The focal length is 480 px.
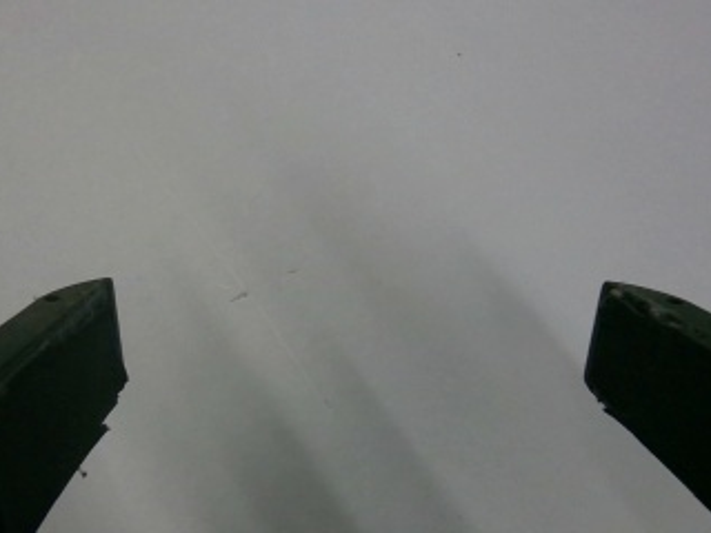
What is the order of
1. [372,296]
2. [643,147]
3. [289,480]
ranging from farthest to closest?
[643,147], [372,296], [289,480]

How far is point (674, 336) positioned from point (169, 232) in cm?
13.5

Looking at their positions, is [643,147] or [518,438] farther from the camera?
[643,147]

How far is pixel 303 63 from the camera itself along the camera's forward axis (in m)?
0.192

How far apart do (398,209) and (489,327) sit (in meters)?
0.050

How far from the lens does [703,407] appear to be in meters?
0.075

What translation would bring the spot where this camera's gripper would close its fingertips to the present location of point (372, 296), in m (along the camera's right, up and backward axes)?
(0.006, -0.003, -0.043)

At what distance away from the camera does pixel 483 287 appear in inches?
6.44

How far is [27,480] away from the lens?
59 mm

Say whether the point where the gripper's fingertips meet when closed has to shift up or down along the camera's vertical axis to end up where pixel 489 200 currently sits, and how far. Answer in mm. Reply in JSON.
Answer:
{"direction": "up", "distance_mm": 30}

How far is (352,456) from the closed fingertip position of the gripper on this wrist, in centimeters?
5.2

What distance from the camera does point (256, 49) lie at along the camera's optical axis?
0.626ft

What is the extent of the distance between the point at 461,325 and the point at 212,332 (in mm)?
78

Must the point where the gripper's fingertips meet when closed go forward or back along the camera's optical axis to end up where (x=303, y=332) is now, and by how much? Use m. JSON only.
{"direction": "forward", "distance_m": 0.035}

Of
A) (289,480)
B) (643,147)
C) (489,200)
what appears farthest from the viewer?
(643,147)

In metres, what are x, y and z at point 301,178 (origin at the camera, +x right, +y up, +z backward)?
(-0.019, 0.031, -0.169)

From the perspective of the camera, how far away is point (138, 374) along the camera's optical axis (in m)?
0.134

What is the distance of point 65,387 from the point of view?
0.066 meters

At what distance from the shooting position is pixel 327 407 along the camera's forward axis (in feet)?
0.459

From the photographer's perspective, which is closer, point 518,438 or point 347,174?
point 518,438

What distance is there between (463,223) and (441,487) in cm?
8.6

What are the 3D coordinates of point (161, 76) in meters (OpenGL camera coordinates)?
(-0.074, 0.073, -0.178)

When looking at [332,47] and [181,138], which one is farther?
[332,47]

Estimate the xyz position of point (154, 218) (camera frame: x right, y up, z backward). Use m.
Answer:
(-0.067, 0.016, -0.154)

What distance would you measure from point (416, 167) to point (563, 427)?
0.320 ft

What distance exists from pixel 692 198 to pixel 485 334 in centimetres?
10.3

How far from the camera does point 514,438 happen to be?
0.476 ft
